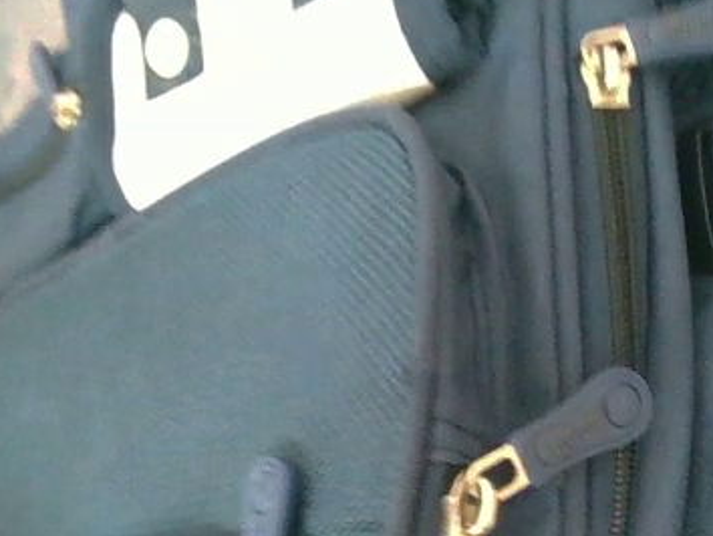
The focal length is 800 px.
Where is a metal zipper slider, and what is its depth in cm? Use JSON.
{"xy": [607, 414], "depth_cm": 13.4}
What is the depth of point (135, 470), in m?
0.193
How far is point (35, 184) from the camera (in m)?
0.267
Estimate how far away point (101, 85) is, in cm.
23.6
